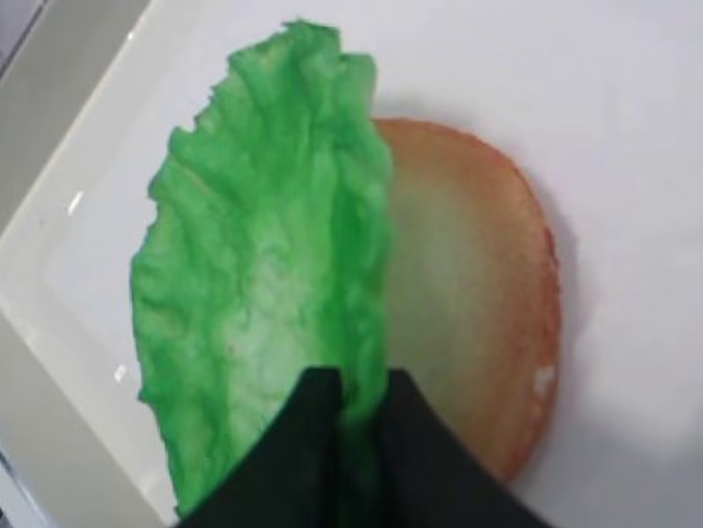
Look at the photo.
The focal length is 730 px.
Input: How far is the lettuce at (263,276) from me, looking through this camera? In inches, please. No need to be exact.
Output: 5 in.
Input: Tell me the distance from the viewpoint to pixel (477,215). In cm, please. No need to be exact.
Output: 15 cm.
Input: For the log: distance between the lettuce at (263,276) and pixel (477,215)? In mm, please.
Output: 47 mm.
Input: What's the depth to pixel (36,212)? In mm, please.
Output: 238 mm.
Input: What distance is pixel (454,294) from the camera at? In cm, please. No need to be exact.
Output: 14 cm.
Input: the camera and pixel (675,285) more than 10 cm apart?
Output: Yes.
